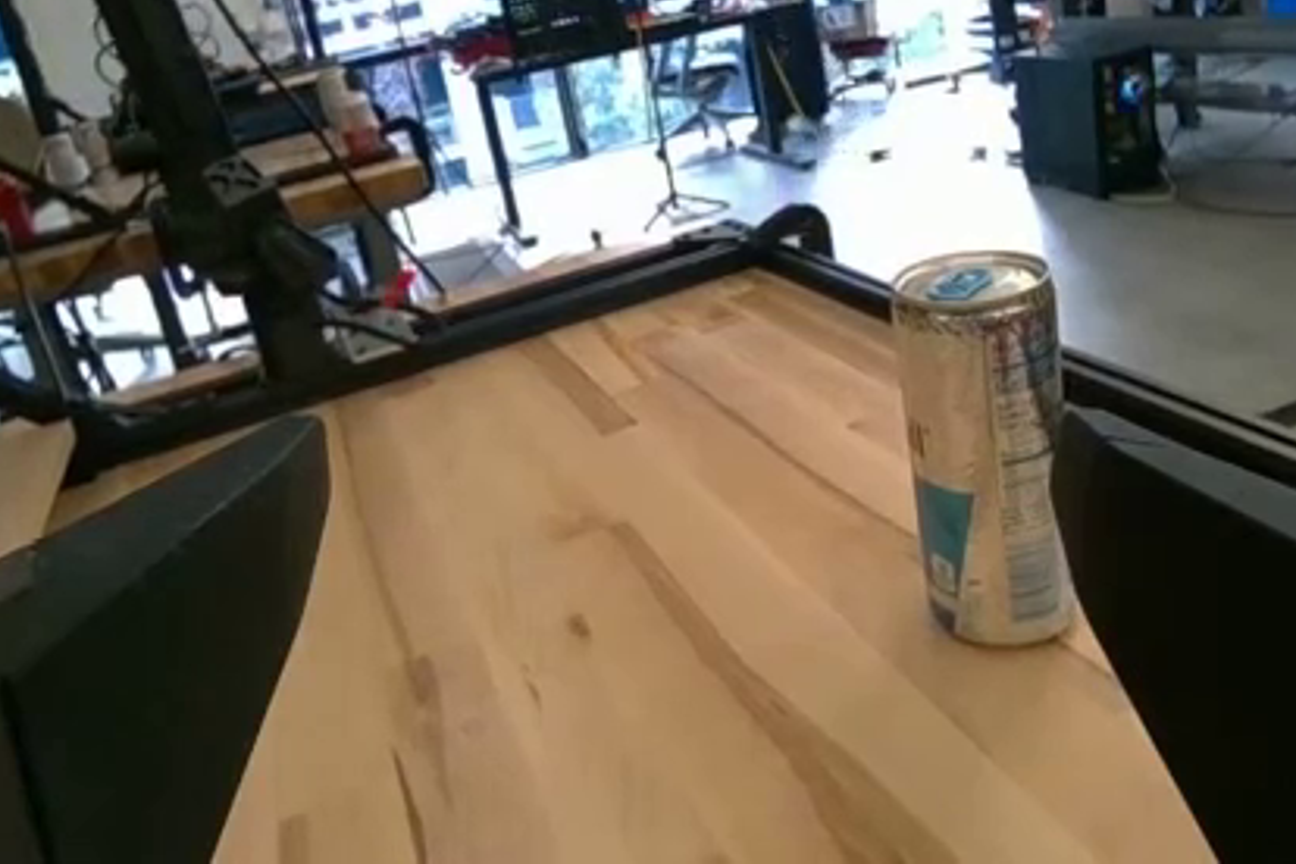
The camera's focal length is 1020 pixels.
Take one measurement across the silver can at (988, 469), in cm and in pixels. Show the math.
True size ≈ 13.9 cm
Edges: (969, 253), (1004, 643)
Size in pixels = √((1004 - 969)² + (643 - 253)²) = 392 px
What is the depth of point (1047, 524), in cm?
34.6
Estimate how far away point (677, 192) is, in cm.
391.0
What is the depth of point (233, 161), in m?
0.693
